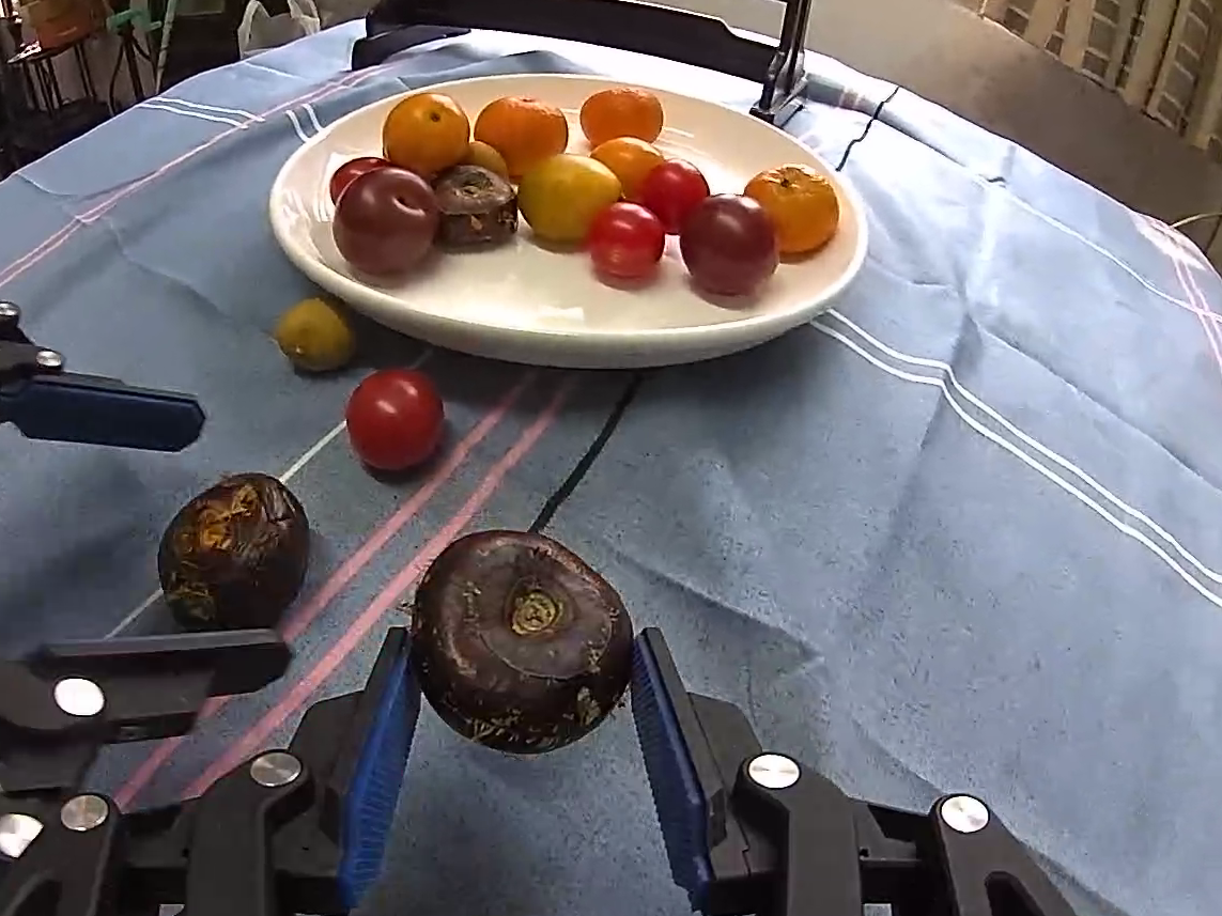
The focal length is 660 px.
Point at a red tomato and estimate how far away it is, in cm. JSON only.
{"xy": [395, 415], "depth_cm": 17.9}
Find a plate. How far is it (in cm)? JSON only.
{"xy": [525, 304], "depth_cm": 23.5}
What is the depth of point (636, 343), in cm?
17.9
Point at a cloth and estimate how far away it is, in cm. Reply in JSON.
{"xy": [989, 530], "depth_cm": 17.9}
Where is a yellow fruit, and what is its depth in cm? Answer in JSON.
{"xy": [561, 193], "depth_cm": 23.9}
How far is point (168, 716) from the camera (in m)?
0.100
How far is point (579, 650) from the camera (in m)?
0.111
